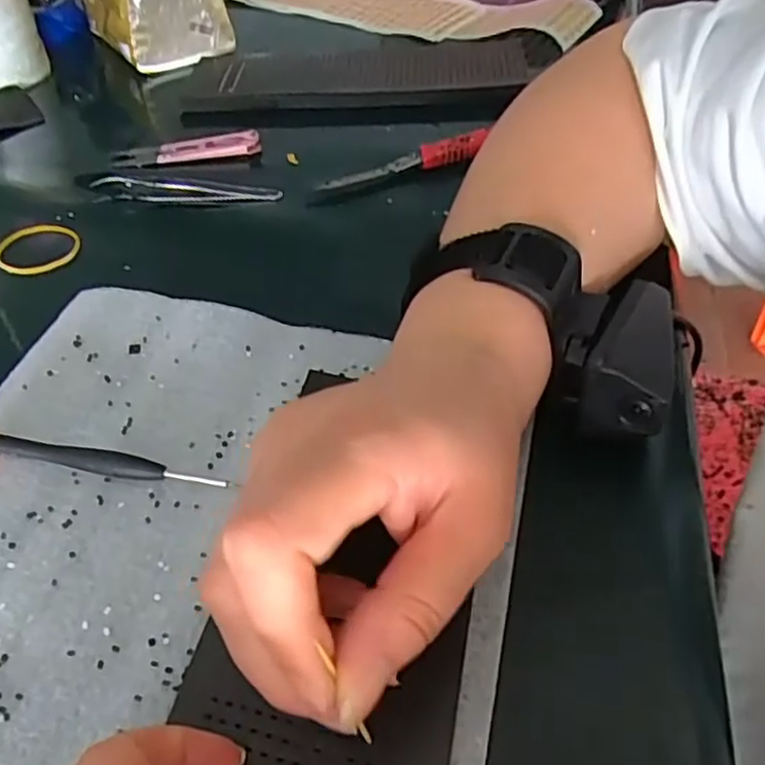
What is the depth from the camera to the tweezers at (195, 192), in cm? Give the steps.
Edge pixels: (84, 184), (281, 198)
Real size across the view: about 12.0 cm
Size in the image = sqrt((281 - 84)^2 + (198 - 184)^2) = 197 px
Focal length: about 690 px
Depth = focal length * real size / size in the image = 690 * 12.0 / 197 = 42.0 cm
